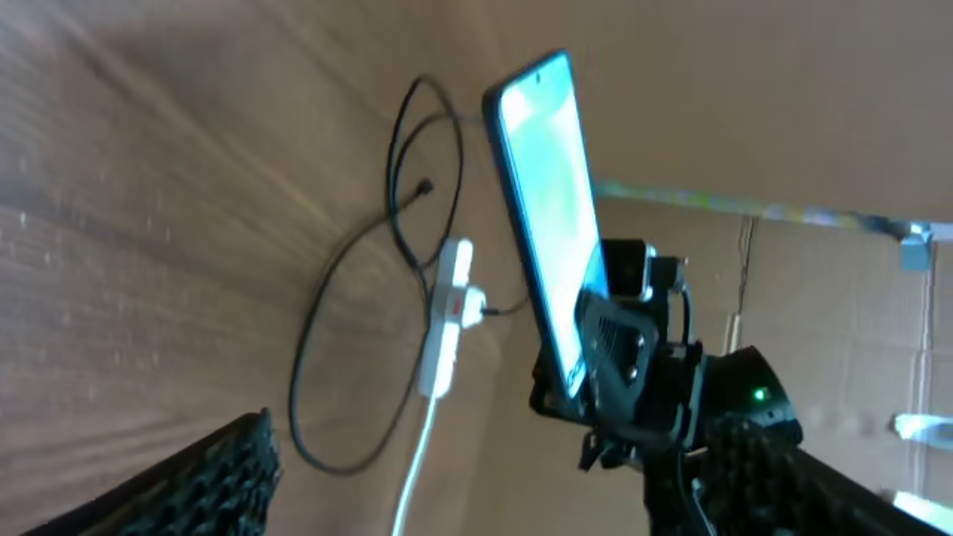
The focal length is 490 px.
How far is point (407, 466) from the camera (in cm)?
63.6
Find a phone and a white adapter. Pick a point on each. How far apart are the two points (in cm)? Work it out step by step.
Phone: pixel (530, 112), depth: about 19.3 cm
White adapter: pixel (457, 302), depth: about 59.7 cm
Difference across the image: about 11.4 cm
Depth difference = 59.7 - 19.3 = 40.4 cm
Distance = sqrt(difference across the image^2 + depth difference^2) = sqrt(11.4^2 + 40.4^2) = 42.0 cm
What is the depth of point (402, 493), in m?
0.64
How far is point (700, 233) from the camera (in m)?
1.02
